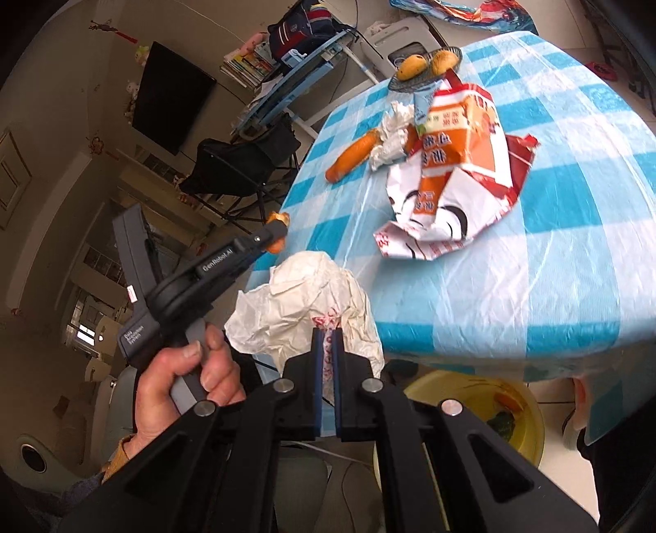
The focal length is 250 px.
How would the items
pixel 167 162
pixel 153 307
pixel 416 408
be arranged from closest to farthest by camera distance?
pixel 416 408 → pixel 153 307 → pixel 167 162

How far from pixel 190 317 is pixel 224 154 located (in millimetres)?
963

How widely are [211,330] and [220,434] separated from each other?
0.124 m

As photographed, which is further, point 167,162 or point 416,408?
point 167,162

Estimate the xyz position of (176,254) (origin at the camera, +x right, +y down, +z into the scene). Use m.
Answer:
(-2.792, -0.375, 4.041)

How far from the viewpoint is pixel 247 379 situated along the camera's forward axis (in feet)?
0.965

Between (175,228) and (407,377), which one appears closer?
(407,377)

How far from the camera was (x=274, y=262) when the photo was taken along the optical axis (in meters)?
0.312

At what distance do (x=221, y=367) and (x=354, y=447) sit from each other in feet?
1.596

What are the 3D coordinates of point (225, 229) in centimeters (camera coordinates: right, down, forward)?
(-116.4, -52.1, 267.5)

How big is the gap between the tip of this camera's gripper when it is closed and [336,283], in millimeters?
32

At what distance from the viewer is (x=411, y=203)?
0.532ft

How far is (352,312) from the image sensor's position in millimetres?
129

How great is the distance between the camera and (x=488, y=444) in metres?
0.047

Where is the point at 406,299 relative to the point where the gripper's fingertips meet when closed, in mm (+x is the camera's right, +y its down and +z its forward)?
(49, -21, 23)

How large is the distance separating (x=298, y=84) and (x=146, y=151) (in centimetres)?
272.4

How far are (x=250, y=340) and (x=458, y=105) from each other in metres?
0.187

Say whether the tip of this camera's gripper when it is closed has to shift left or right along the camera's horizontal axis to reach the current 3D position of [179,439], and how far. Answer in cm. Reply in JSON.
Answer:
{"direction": "left", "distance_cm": 4.3}

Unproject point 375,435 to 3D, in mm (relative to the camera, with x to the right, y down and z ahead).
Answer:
(14, 48, 64)

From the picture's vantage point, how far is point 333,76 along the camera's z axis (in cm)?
116.0

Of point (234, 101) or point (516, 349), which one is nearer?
point (516, 349)

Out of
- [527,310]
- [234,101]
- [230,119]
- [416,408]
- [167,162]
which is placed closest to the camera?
[416,408]

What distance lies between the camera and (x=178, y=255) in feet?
13.357

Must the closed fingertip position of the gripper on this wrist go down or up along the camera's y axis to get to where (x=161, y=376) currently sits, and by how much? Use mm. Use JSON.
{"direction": "down", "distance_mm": 32}

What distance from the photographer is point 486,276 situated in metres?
0.121

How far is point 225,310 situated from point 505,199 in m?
1.686

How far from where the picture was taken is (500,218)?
5.01 inches
